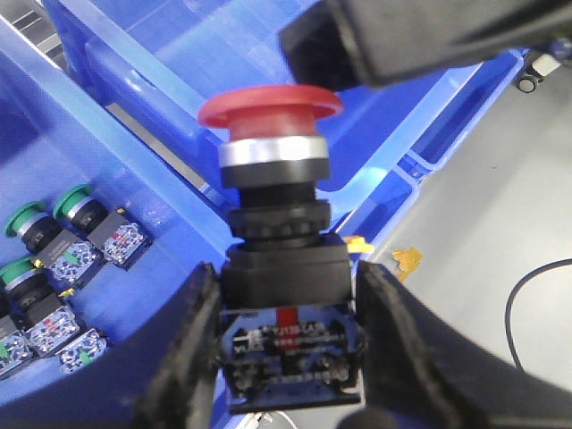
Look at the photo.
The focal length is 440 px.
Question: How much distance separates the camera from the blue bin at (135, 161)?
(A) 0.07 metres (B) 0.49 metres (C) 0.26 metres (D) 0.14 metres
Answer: C

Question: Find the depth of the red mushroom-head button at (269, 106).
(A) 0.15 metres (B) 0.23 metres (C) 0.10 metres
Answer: C

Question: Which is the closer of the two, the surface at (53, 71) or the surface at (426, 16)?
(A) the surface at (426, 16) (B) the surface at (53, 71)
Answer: A

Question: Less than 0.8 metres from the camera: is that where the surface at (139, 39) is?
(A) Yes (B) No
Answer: A

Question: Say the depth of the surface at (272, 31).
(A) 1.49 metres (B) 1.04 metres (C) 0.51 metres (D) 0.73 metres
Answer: C

